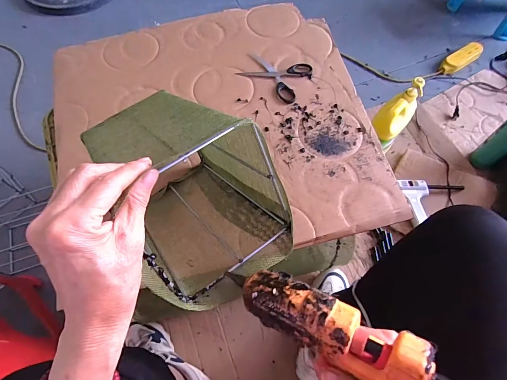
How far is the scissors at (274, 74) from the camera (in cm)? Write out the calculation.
Edges: (237, 72), (290, 103)
Actual size parallel to the image plane ≈ 12.5 cm
Size in the image = √((290 − 237)² + (103 − 72)²) = 61 px
Focal length ≈ 310 px
Distance from the camera = focal length × actual size ÷ size in the image = 310 × 12.5 ÷ 61 = 63.5 cm
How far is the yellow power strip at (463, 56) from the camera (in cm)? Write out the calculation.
Edges: (440, 71), (482, 45)
Actual size parallel to the image plane ≈ 18.1 cm
Size in the image = √((482 − 440)² + (71 − 45)²) = 49 px
Distance from the camera = focal length × actual size ÷ size in the image = 310 × 18.1 ÷ 49 = 114.5 cm
